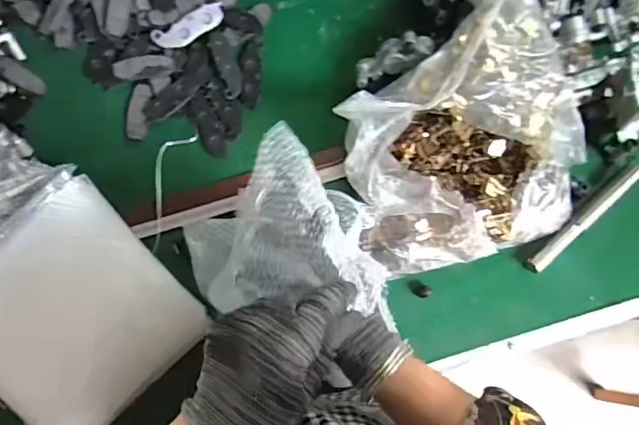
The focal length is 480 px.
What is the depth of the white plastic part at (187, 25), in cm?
60.8
